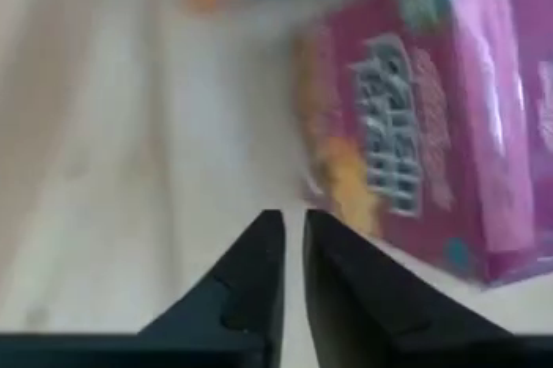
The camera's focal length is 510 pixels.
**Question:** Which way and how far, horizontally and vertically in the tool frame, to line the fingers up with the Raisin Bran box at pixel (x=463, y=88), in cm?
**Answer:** right by 3.7, up by 2.9

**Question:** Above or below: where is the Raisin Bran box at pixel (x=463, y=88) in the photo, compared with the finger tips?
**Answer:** above

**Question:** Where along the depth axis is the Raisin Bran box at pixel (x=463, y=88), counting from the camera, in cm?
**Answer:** 10.9

